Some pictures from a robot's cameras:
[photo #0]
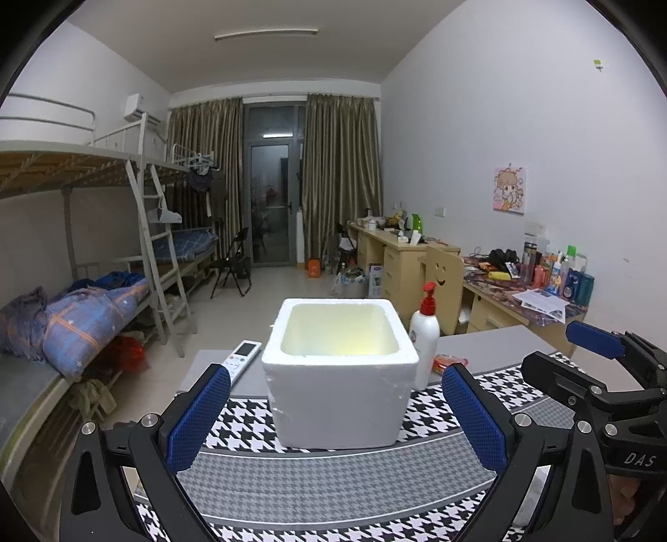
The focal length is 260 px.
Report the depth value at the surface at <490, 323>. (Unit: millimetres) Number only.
943
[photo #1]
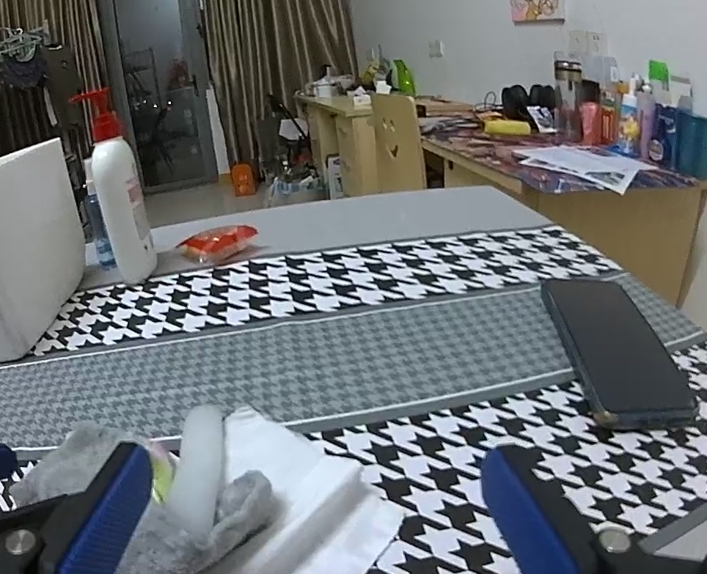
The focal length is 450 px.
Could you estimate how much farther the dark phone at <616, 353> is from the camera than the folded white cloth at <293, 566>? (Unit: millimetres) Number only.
98
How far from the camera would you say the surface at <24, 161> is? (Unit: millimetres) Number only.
315
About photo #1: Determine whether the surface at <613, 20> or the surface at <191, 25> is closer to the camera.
surface at <613, 20>
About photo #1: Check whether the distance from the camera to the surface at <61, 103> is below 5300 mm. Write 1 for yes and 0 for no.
1
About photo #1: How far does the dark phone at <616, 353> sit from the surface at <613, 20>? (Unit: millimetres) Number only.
1182
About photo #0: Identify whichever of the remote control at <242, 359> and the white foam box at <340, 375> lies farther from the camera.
remote control
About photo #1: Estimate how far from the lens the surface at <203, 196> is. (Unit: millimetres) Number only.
3527
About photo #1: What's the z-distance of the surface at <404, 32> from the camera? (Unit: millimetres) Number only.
2404
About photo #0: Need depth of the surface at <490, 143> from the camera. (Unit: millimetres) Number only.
1369
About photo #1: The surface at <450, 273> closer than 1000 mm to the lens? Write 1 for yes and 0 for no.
1
